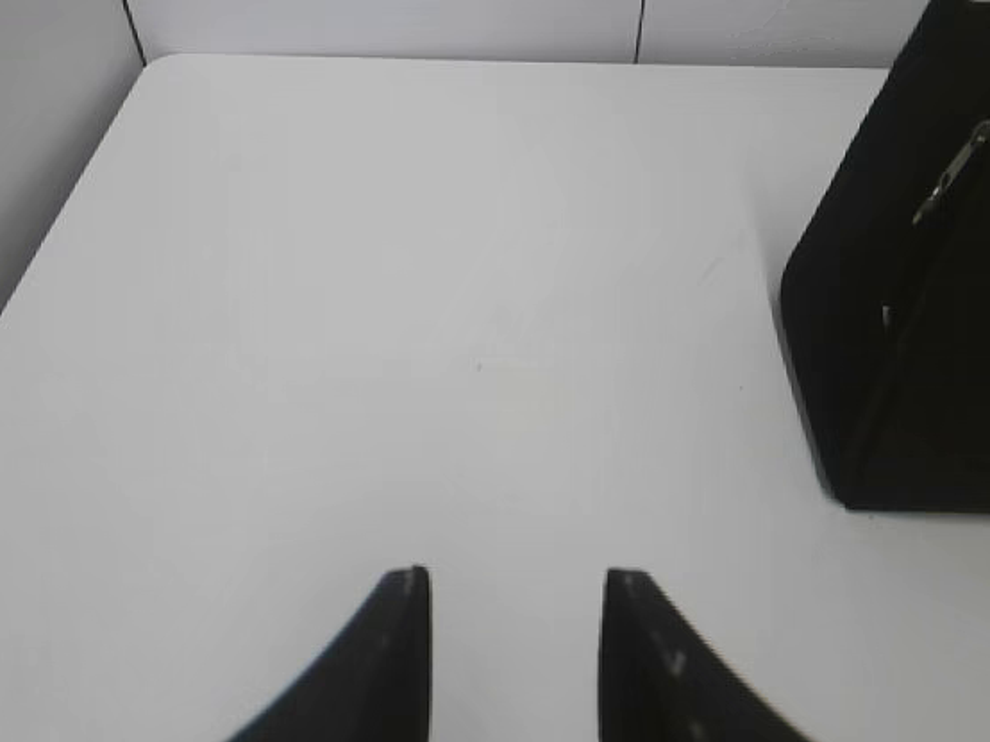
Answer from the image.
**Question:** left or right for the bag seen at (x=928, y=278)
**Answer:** Right

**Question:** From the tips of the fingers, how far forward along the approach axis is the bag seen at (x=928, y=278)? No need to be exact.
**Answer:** 218 millimetres

